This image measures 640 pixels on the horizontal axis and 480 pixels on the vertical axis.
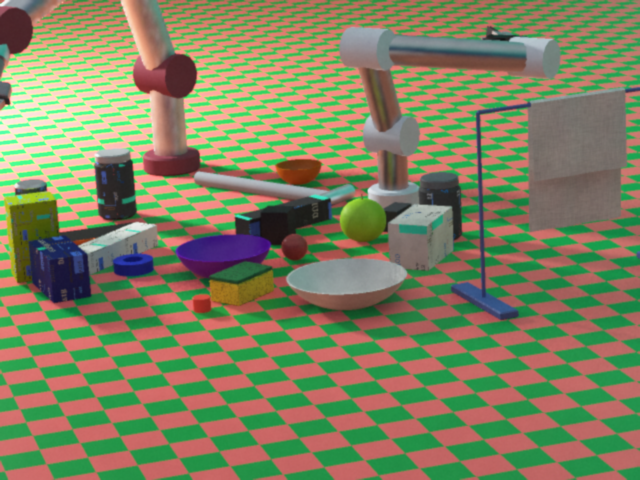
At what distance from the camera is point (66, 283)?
3004 millimetres

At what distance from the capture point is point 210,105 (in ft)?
14.308

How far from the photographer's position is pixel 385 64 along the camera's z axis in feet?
10.823

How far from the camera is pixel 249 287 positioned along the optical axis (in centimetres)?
295.2

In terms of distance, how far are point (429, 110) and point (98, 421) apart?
1.832m

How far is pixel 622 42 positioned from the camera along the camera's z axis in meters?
4.819

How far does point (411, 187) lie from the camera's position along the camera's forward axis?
134.95 inches

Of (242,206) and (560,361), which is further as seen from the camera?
(242,206)

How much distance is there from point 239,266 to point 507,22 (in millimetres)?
2351

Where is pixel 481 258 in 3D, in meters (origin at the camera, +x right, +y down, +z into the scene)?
(0.237, 0.027, 2.862)

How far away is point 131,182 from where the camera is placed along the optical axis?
3.452 meters

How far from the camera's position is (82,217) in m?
3.488

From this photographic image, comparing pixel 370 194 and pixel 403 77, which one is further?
pixel 403 77

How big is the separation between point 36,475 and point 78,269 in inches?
27.70

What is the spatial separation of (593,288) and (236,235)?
59.9 cm

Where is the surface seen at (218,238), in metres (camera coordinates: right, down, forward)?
(-0.165, -0.002, 3.166)

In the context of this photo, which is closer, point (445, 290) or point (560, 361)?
point (560, 361)

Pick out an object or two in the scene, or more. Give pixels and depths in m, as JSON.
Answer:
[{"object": "sponge", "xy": [241, 283], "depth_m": 2.937}]
